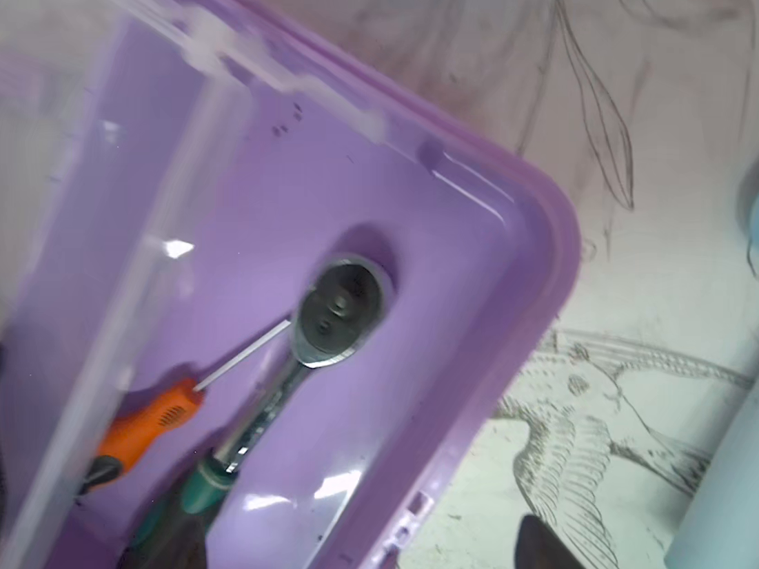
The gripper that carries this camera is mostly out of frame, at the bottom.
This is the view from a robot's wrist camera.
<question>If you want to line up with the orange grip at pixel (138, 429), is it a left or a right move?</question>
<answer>left</answer>
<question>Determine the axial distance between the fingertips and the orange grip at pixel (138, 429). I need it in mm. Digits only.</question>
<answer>116</answer>
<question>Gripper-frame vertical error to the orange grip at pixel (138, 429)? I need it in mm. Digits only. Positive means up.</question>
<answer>-79</answer>
